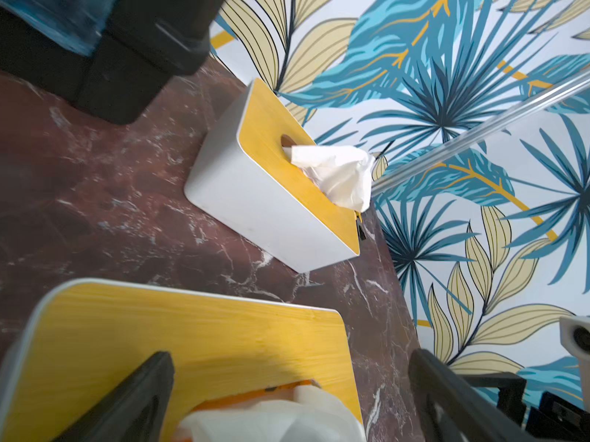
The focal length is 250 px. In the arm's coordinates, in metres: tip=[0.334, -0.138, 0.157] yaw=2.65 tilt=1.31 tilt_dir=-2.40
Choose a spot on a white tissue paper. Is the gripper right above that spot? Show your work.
White tissue paper: at (336, 166)
Going straight down, the gripper lands at: (210, 375)
Error right in the picture ≈ 0.085 m
Error up in the picture ≈ 0.189 m
Picture right, in the arm's axes = (cos(yaw), sin(yaw)) = (cos(2.65), sin(2.65)) = (-0.882, 0.472)
Picture up, in the arm's axes = (-sin(yaw), cos(yaw)) = (-0.472, -0.882)
Move = error right * picture right + error up * picture up = 0.085 * (-0.882, 0.472) + 0.189 * (-0.472, -0.882) = (-0.164, -0.127) m
New position = tip + move = (0.334, -0.138) + (-0.164, -0.127) = (0.170, -0.265) m
Length of the move = sqrt((-0.164)^2 + (-0.127)^2) = 0.207 m
Lined up (within 0.02 m)? 0.207 >= 0.02, so no
